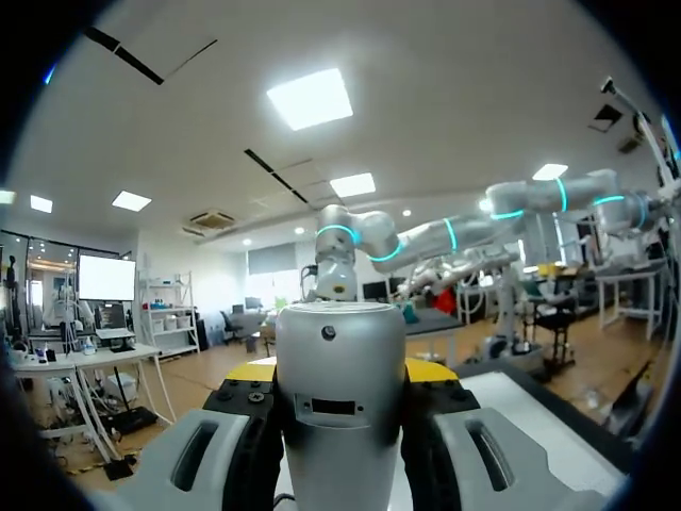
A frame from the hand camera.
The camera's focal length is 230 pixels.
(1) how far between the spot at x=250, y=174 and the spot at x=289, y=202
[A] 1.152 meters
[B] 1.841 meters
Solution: A
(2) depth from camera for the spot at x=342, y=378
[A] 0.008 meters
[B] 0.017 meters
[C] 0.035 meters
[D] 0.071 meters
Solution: D
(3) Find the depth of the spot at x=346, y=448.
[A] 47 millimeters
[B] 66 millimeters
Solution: B
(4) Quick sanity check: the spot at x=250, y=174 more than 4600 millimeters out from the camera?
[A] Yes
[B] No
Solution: B
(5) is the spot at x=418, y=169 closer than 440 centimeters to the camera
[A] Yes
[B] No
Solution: A
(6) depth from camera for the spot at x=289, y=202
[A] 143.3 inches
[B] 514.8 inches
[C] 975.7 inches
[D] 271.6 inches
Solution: A
